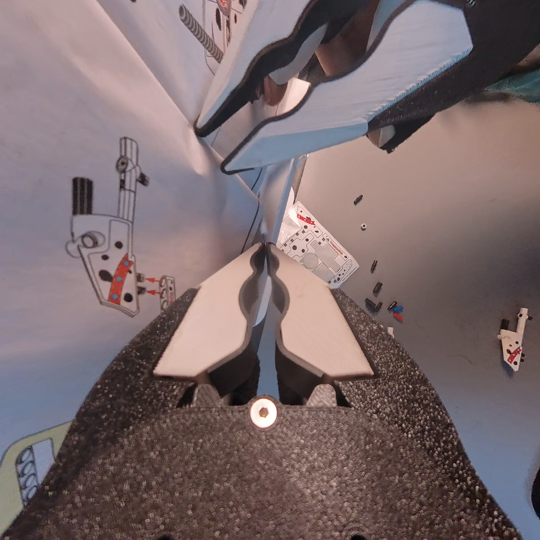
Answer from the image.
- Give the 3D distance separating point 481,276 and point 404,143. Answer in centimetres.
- 24.4 cm
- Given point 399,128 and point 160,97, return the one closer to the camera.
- point 160,97
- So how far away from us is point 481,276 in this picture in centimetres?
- 35.4 cm
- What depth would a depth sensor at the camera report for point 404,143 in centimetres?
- 36.6 cm
